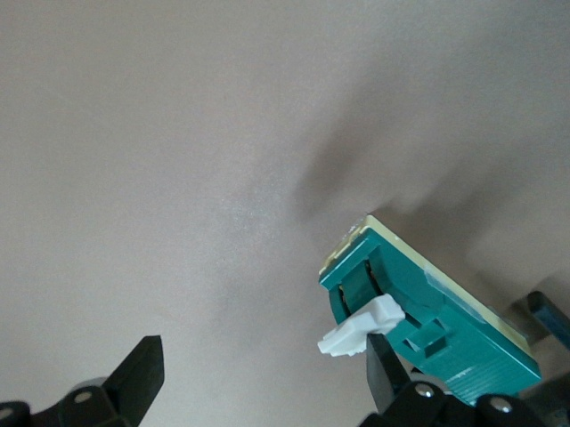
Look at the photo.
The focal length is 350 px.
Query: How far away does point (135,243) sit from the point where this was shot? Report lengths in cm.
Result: Around 25.3 centimeters
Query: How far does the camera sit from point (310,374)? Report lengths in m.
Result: Around 0.258 meters
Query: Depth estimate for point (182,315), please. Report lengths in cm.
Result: Around 27.0 centimeters
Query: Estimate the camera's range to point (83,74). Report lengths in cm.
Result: Around 21.1 centimeters
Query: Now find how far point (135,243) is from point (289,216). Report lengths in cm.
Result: Around 12.3 centimeters
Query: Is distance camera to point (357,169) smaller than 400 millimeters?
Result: Yes
